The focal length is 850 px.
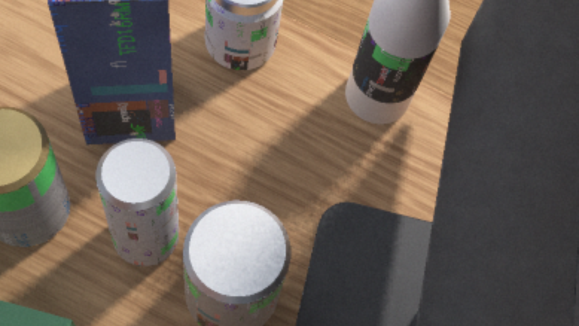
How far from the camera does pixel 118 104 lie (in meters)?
0.666

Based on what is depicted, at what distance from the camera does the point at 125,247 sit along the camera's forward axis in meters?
0.650

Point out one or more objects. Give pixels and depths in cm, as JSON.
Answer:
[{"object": "can", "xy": [140, 200], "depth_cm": 57.0}]

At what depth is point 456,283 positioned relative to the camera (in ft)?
1.698

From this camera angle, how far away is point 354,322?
0.677 meters

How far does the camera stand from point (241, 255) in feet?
1.923

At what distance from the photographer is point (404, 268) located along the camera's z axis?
27.52 inches

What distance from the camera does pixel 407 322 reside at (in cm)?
68.1
